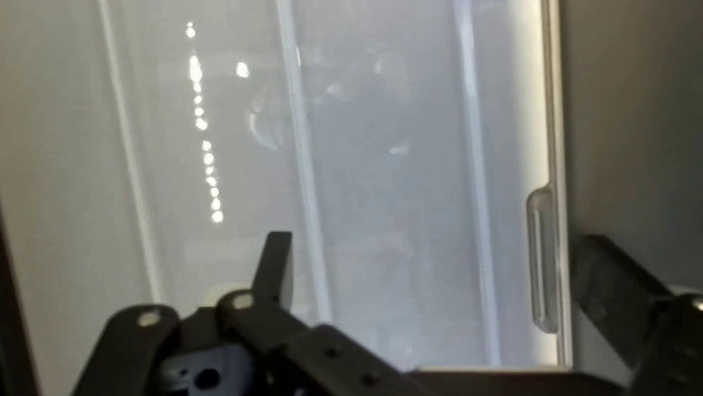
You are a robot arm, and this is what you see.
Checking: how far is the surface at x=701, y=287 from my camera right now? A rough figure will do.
151 millimeters.

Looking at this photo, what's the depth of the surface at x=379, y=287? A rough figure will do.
332 millimeters.

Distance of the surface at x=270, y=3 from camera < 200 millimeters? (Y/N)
N.

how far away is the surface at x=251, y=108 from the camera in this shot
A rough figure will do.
314 millimeters.

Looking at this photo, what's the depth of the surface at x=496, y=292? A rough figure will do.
334 millimeters.

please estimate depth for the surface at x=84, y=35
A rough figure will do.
305 millimeters.

